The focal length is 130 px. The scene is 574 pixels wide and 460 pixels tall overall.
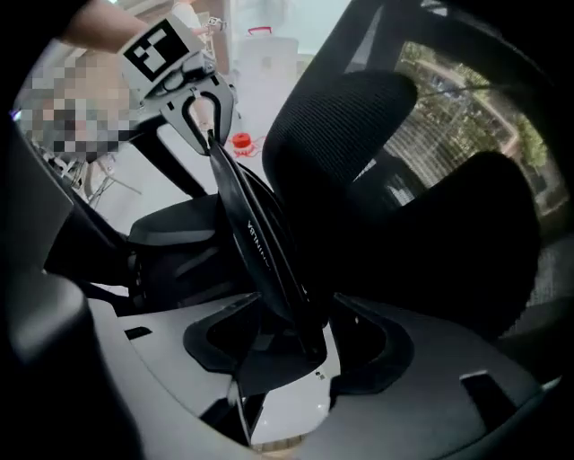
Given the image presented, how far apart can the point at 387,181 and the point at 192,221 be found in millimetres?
392

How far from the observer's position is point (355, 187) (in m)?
0.124

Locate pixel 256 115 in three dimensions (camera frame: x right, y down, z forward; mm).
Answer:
(-202, -646, 627)

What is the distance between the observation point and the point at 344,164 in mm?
128

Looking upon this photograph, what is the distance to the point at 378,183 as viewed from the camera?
108mm

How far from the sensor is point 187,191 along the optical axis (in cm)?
32.0

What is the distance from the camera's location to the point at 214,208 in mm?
322

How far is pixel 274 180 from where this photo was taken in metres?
0.234

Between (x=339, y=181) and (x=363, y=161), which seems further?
(x=339, y=181)

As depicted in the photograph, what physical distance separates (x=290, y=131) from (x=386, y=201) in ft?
0.548

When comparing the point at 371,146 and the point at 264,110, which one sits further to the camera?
the point at 264,110

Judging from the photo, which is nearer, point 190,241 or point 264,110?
point 190,241

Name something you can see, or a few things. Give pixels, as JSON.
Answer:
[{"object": "bag strap", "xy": [256, 243]}]

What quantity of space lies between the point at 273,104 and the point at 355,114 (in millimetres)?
819

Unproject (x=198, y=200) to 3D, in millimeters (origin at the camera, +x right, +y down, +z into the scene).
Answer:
(-261, -78, 329)

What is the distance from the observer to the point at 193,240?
27.7 cm

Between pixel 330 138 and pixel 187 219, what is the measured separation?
1.187 feet

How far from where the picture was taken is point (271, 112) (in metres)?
0.622
